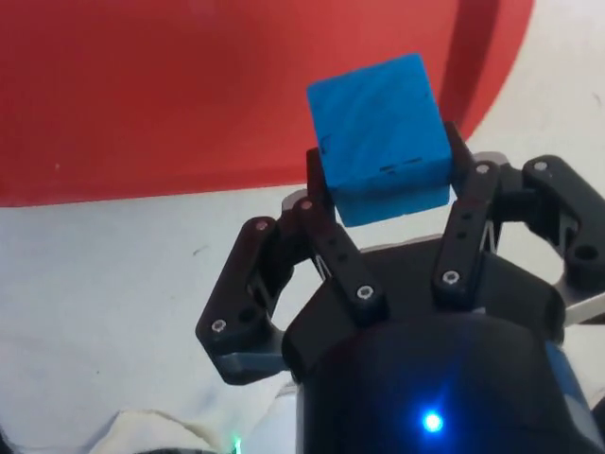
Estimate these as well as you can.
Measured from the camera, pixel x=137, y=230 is 47.5 cm away.
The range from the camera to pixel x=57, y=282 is 50.8 cm.
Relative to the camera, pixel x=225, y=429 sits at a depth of 68.5 cm.
